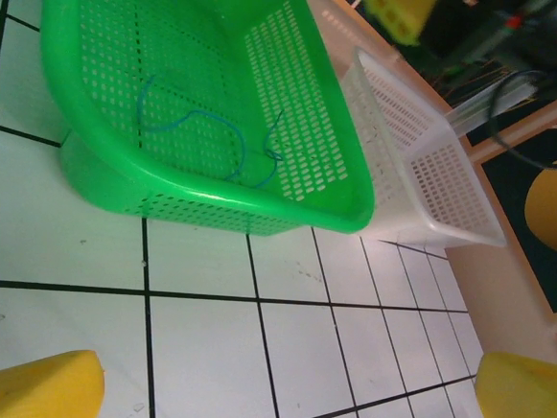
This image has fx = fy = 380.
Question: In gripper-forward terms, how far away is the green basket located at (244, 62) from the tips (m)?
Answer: 0.425

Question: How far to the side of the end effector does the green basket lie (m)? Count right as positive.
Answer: -0.049

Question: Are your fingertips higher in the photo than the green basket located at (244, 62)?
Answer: no

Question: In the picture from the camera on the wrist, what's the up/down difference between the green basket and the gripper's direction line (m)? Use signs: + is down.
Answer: -0.053

